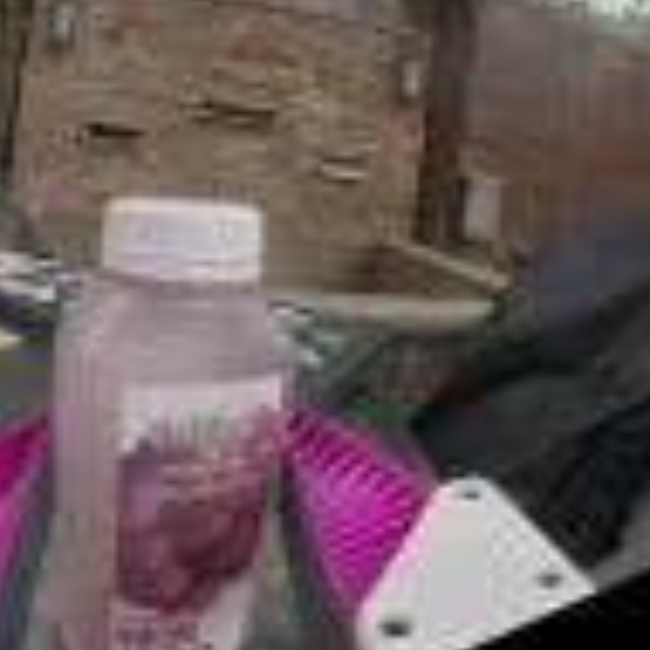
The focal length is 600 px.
> Now determine: the spot at pixel (126, 160) or the spot at pixel (461, 85), which is farther from the camera? Reply in plain English.
The spot at pixel (461, 85), it's more distant.
> For this image, determine the depth of the spot at pixel (468, 242). No need to be exact. Reply in plain English.
It's roughly 4.3 meters from the lens.
> Tell me if the spot at pixel (619, 153) is farther away than the spot at pixel (516, 51).
yes
> which is nearer, the spot at pixel (119, 85) or the spot at pixel (407, 58)
Reply in plain English.
The closer one is the spot at pixel (119, 85).
> How far do you reckon the spot at pixel (619, 153) is from the spot at pixel (126, 160)? No need to be exact. Reply in plain English.
Estimated: 4.3 meters.
